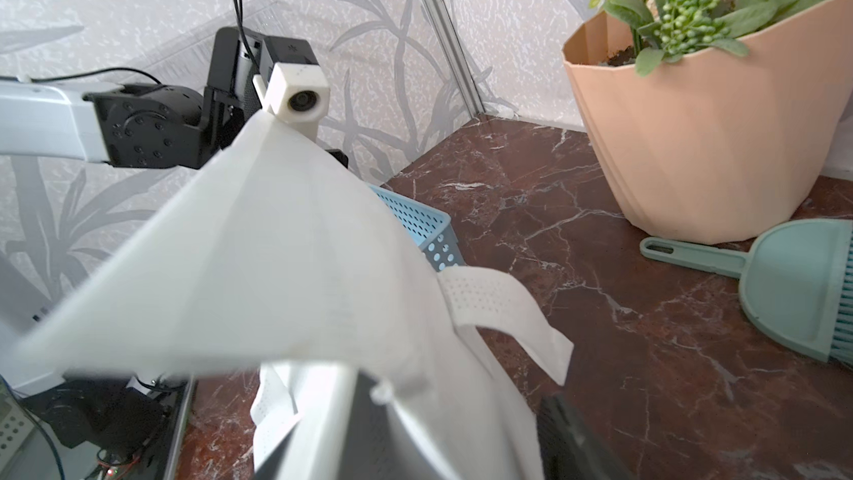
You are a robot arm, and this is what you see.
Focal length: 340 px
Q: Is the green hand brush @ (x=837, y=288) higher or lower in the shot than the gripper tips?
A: higher
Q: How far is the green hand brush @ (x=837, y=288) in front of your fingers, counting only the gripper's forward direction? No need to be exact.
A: 0.13 metres
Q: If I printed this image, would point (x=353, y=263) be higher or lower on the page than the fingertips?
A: higher
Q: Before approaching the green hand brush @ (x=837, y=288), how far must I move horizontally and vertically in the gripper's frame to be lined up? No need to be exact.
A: right by 0.28 metres and down by 0.06 metres
